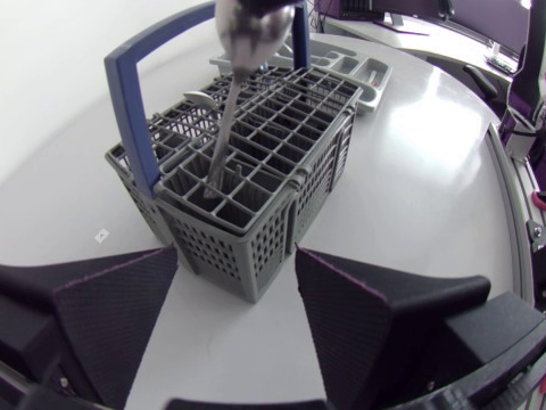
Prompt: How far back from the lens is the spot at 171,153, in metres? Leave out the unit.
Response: 0.165

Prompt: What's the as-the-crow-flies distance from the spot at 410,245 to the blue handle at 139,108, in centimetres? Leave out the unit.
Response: 28.5

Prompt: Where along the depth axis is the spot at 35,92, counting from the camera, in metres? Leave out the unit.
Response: 0.341

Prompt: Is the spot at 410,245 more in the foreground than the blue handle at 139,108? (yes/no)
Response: no

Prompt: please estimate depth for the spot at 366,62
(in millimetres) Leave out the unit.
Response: 537

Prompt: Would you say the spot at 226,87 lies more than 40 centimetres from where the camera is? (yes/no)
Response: no

